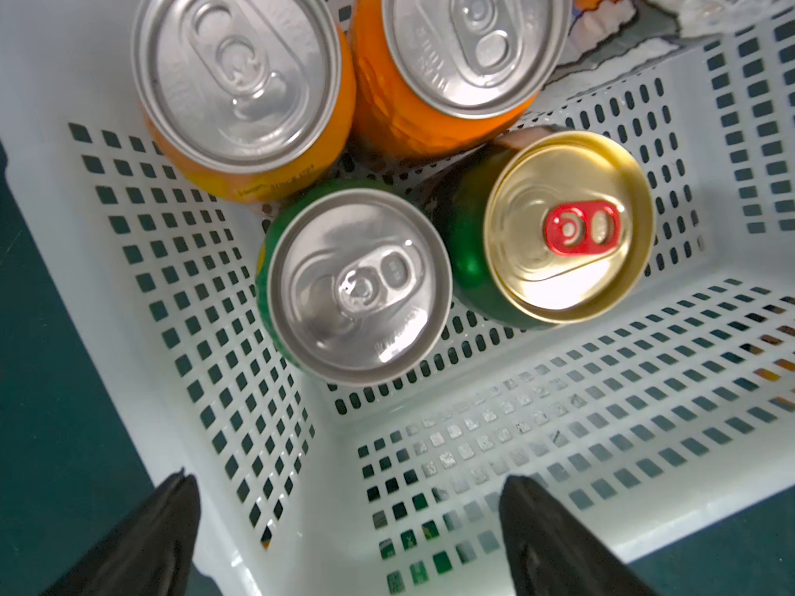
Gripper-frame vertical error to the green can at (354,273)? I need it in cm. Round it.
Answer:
The TCP, moving up or down in gripper coordinates to center on the green can at (354,273), needs to go 4 centimetres up.
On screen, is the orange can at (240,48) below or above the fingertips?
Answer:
In the image, the orange can at (240,48) is above the fingertips.
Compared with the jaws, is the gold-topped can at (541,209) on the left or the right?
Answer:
I'd say right.
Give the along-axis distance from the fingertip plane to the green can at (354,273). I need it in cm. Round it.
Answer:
Roughly 3 centimetres.
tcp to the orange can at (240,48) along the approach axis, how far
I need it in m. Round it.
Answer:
About 0.05 metres, forward only.
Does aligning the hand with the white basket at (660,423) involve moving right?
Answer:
yep
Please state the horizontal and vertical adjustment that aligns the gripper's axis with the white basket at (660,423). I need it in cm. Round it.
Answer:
The alignment correction needed for the white basket at (660,423) in gripper coordinates is 14 centimetres to the right and 4 centimetres down.
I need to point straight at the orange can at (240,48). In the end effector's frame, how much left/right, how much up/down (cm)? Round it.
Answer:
The alignment correction needed for the orange can at (240,48) in gripper coordinates is 3 centimetres to the left and 10 centimetres up.
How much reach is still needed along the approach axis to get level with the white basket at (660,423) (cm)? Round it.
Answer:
6 centimetres from the fingertips.
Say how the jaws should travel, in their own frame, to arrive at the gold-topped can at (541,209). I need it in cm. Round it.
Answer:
You'd move 6 centimetres to the right, 6 centimetres up and 5 centimetres forward.
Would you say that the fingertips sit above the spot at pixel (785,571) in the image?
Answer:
Yep.
